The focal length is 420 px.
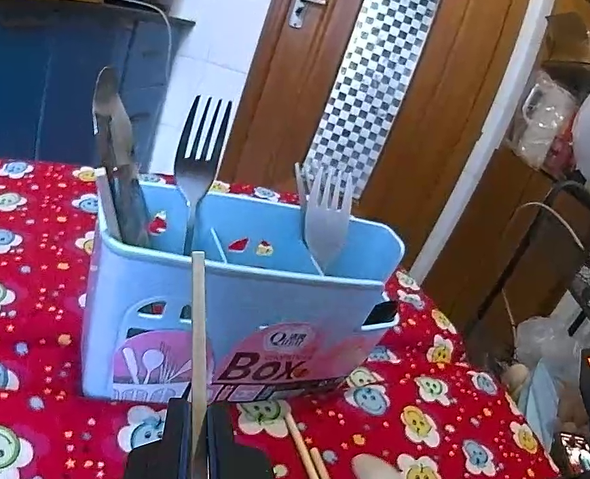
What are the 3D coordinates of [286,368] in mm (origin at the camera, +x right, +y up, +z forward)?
(-4, -76, 240)

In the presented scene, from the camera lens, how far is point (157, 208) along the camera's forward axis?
0.707ft

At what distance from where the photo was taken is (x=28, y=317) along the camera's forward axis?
23.0 cm

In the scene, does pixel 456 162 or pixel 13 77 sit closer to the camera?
pixel 13 77

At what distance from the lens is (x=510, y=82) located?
1365mm

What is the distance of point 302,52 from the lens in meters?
1.447

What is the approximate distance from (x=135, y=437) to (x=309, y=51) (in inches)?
58.74

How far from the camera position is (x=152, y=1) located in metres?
1.215

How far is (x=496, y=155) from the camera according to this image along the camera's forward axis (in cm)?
134.5

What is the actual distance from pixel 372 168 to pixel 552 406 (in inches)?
48.27

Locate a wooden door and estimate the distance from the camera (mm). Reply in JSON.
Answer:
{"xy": [389, 62], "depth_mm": 1433}

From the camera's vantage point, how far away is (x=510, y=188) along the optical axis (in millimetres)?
1221

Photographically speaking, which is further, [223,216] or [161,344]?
[223,216]

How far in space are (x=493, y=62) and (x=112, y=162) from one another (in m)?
1.586

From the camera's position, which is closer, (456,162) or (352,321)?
(352,321)

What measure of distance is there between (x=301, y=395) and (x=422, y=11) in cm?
151.1

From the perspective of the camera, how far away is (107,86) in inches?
6.82

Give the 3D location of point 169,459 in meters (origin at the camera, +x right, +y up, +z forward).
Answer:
(-0.027, -0.050, 0.083)
